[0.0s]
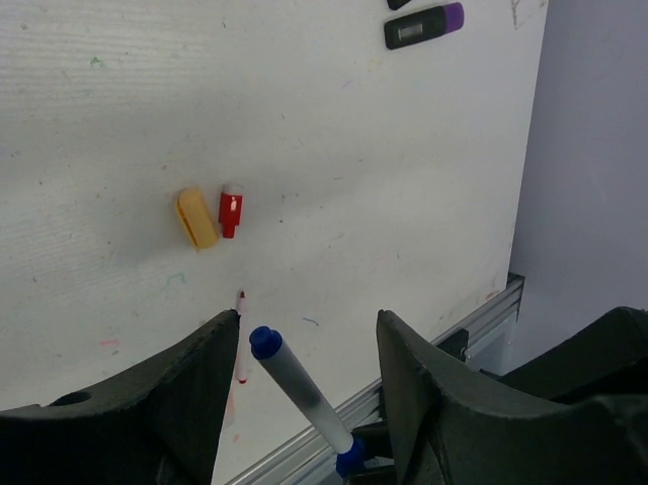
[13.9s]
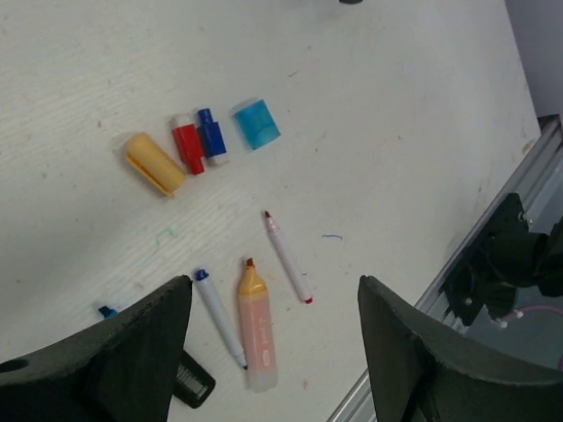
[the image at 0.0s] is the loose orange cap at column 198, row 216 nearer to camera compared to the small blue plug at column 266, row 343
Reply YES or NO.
NO
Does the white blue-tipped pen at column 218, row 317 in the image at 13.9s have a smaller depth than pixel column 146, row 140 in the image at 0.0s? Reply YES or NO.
NO
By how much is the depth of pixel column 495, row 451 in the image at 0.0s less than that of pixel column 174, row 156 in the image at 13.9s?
0.225 meters
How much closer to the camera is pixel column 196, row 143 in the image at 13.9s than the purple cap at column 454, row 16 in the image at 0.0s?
0.115 meters
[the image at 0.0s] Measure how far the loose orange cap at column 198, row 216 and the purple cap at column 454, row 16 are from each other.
around 0.322 meters
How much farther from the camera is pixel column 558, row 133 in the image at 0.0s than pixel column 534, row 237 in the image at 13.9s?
0.171 meters
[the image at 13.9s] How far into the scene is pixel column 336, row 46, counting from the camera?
around 0.360 meters
